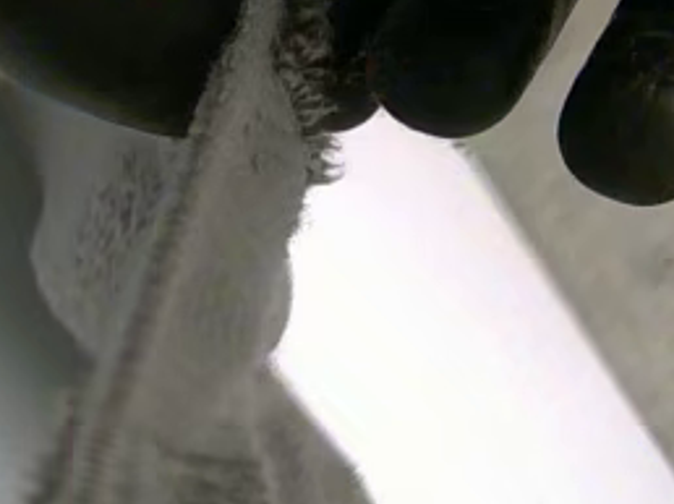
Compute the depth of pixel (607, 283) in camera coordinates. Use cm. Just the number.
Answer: 72.7
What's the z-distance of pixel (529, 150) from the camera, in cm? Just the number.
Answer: 75.2
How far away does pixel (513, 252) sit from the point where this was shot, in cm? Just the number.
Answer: 73.8
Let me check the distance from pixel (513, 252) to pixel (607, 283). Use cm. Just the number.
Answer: 6.8
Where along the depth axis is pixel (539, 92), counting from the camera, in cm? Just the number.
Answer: 74.0
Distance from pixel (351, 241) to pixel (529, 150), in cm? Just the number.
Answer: 19.6
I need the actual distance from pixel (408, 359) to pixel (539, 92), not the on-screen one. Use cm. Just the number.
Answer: 25.1
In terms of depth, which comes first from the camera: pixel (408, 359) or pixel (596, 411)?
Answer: pixel (408, 359)
